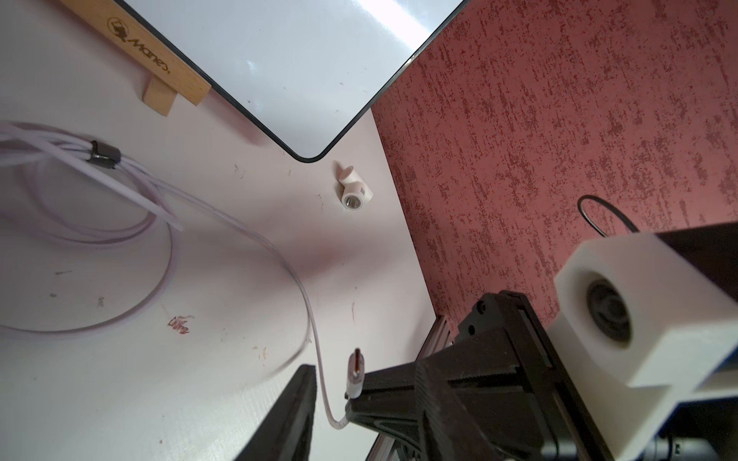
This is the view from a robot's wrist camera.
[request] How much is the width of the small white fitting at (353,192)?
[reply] 50 millimeters
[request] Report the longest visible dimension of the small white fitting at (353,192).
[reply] 71 millimeters
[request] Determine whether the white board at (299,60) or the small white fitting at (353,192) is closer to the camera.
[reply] The white board
